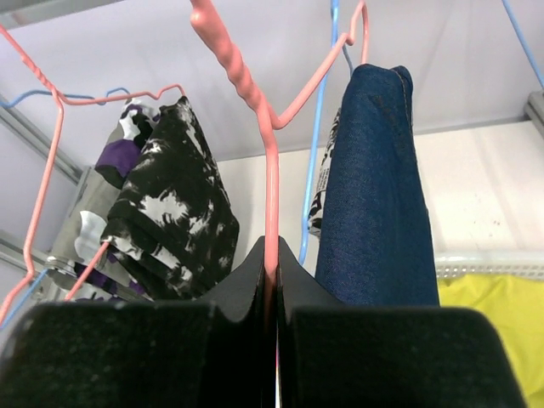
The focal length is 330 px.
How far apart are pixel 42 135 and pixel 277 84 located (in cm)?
56.0

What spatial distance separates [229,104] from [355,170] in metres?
0.53

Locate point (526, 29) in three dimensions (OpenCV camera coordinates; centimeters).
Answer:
(41.7, -29.4, 54.7)

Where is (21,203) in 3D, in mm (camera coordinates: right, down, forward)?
(-558, -6, 721)

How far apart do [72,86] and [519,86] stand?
872mm

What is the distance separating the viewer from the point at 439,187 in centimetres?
62.7

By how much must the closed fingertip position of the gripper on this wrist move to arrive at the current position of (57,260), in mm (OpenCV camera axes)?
(-228, 40, 196)

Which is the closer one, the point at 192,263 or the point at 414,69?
the point at 192,263

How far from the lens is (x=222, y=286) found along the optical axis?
3.65 inches

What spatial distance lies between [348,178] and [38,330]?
179 millimetres

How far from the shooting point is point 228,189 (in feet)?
2.46

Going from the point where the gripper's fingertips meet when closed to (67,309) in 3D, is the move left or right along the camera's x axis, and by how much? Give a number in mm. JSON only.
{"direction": "left", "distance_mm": 21}

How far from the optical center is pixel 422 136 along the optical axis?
2.321ft

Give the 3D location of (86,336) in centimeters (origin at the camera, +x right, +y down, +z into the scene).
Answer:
(-1.9, 1.3, 3.3)

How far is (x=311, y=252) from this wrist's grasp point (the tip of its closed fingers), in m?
0.47

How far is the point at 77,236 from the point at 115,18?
0.39 m

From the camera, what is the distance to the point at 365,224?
0.19 m

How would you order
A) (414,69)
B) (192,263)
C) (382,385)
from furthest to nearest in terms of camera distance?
1. (414,69)
2. (192,263)
3. (382,385)

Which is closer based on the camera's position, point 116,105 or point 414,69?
point 414,69

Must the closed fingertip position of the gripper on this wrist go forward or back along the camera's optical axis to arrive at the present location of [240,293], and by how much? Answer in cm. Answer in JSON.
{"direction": "back", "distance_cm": 6.3}

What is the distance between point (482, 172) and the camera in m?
0.62

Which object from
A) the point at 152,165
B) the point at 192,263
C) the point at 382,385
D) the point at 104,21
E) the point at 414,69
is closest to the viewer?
the point at 382,385

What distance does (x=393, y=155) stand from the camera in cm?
21.6

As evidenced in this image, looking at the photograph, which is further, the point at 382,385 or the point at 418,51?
the point at 418,51

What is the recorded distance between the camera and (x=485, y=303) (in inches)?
16.81

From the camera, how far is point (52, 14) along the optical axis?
251 mm

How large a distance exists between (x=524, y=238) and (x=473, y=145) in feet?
0.71
